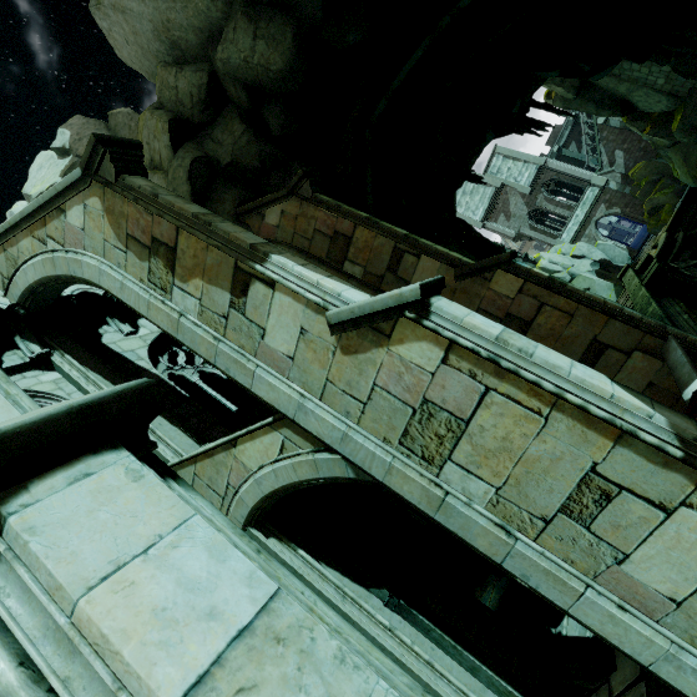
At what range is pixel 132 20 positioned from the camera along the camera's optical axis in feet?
41.5

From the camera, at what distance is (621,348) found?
878 centimetres

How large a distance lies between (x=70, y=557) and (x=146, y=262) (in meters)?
6.87

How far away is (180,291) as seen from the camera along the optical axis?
273 inches

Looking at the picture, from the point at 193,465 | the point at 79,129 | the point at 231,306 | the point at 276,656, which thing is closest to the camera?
the point at 276,656

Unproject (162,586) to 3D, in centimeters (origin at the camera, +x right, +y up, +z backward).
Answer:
(-60, -77, -129)

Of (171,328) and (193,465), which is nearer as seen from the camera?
(171,328)

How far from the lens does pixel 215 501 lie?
323 inches

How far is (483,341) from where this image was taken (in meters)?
4.56

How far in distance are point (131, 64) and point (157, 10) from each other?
3.77 m

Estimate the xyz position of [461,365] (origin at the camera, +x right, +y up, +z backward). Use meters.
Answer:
(1.34, -0.21, -4.68)

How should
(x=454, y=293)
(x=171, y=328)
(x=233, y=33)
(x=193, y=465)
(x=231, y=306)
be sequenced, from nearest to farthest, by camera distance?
(x=231, y=306), (x=171, y=328), (x=193, y=465), (x=454, y=293), (x=233, y=33)

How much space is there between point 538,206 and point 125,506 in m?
51.3

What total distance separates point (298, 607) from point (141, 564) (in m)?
0.55

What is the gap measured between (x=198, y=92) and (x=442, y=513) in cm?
1436

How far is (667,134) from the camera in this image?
25.8 m

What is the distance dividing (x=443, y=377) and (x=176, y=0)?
13.4m

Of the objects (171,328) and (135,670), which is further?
(171,328)

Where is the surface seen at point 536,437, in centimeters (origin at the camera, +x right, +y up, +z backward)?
(212, -100, -444)

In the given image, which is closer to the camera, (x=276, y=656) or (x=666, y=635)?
(x=276, y=656)

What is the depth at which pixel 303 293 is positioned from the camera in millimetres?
5493

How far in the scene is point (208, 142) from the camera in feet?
44.2

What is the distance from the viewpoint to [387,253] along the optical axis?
435 inches
